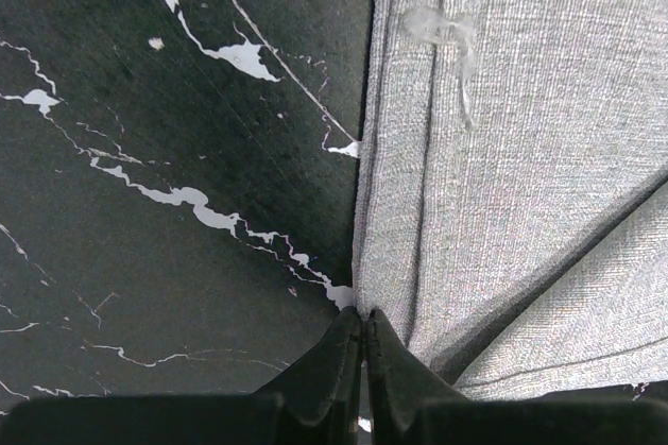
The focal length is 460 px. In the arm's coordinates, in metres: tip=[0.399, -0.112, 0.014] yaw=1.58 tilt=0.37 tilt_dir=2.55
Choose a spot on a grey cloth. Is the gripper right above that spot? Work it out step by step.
Grey cloth: pixel (614, 80)
Spot straight below the gripper: (362, 313)
Offset right in the picture ≈ 0.068 m
Offset up in the picture ≈ 0.070 m
Picture right, in the arm's axes = (cos(yaw), sin(yaw)) = (cos(1.58), sin(1.58)) = (-0.009, 1.000)
Picture up, in the arm's axes = (-sin(yaw), cos(yaw)) = (-1.000, -0.009)
Move = offset right × picture right + offset up × picture up = 0.068 × (-0.009, 1.000) + 0.070 × (-1.000, -0.009) = (-0.071, 0.067) m
Target = tip + move = (0.399, -0.112) + (-0.071, 0.067) = (0.328, -0.045) m
Distance to move = √((-0.071)² + 0.067²) = 0.098 m
Lined up (within 0.02 m)? 0.098 ≥ 0.02, so no
